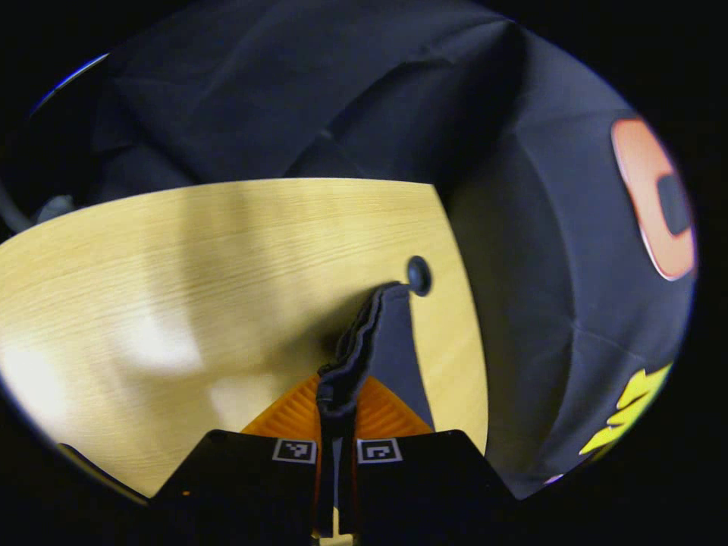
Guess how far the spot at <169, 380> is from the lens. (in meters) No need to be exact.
0.12 meters

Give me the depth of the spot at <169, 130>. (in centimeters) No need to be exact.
30 centimeters

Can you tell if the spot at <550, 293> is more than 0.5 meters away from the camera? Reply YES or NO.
NO

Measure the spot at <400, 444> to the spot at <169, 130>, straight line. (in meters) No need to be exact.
0.65 meters

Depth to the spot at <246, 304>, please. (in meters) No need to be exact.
0.18 meters

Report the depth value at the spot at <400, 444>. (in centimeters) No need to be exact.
6 centimeters

